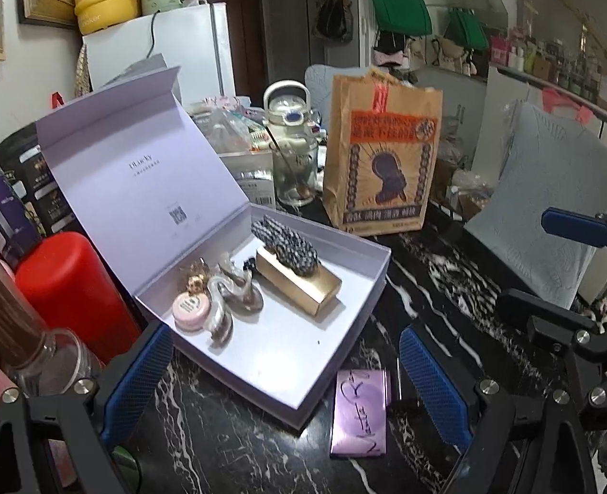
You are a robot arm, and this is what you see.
| depth reading for the open lilac gift box at (277, 360) | 29.9 cm |
| the red canister at (70, 286) camera range | 19.8 cm |
| range to the purple card at (359, 416) | 23.7 cm |
| estimated depth of the small gold trinket at (195, 284) | 33.7 cm |
| 3D distance between the brown paper bag at (386, 166) and the pink round tin at (191, 310) | 31.8 cm |
| depth at the pink round tin at (191, 310) | 32.0 cm |
